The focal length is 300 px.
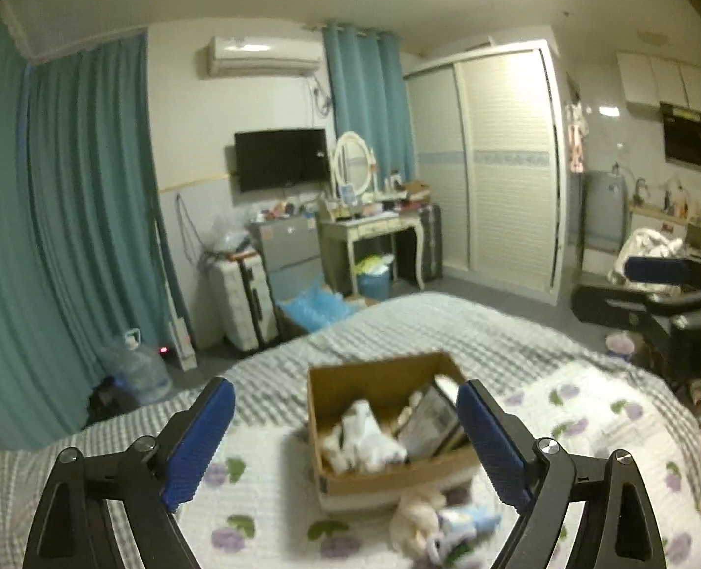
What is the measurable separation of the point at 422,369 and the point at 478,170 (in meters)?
2.304

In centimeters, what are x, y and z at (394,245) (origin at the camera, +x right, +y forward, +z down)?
(39.5, 271.6, -35.2)

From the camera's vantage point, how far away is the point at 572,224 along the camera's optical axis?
1.971m

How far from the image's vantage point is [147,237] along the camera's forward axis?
1691 millimetres

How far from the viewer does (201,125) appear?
167.5 centimetres

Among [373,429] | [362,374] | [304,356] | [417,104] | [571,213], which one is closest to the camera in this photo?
[373,429]

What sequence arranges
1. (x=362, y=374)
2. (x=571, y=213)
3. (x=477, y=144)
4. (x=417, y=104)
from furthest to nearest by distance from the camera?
(x=417, y=104)
(x=477, y=144)
(x=571, y=213)
(x=362, y=374)

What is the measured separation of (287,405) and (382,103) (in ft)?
8.748

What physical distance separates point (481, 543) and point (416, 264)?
7.933 feet

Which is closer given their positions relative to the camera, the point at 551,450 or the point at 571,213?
the point at 551,450

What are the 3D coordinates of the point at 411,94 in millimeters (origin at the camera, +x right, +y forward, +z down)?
(600, 2493, -1859)

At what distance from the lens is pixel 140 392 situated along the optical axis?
4.150 ft

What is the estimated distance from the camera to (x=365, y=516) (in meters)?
0.298

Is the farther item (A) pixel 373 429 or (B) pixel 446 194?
(B) pixel 446 194

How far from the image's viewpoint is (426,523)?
251 millimetres

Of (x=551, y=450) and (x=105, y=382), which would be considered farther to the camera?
(x=105, y=382)

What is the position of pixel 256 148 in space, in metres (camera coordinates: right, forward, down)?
(-0.642, 1.877, -0.946)

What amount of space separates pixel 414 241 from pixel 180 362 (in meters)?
2.042

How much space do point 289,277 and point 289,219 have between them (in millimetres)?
368

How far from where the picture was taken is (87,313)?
1445 mm

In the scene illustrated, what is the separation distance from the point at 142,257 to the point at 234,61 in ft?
4.840

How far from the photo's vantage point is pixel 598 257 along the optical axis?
94.43 inches

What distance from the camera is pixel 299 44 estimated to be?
1.763 m
